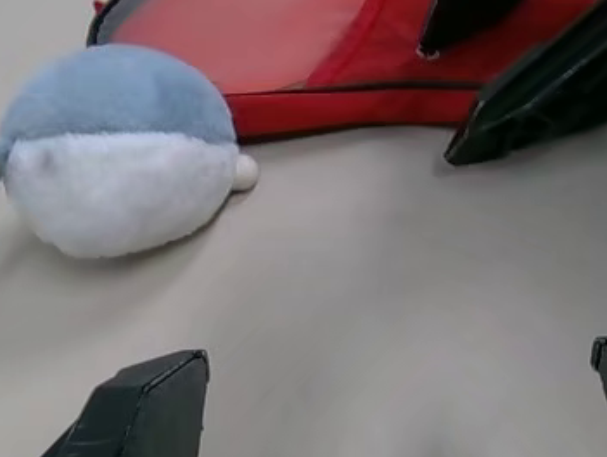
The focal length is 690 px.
Operator: Of the two, the table tennis paddle located at <281, 2> and point <73, 456>, which one is farther back?
Robot: table tennis paddle located at <281, 2>
Operator: How far from point <49, 102> is the table tennis paddle located at <281, 2> in inches? Just the number.
Robot: 5.3
Operator: What's the distance to point <360, 56> from the camera position in inches? Just the number.
Robot: 10.5
